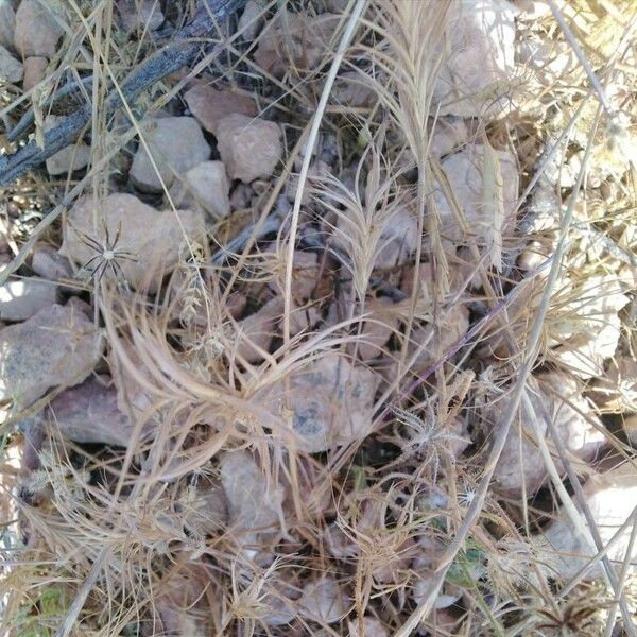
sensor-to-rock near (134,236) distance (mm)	451
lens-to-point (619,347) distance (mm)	492
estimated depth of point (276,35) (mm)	470
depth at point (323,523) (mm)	453
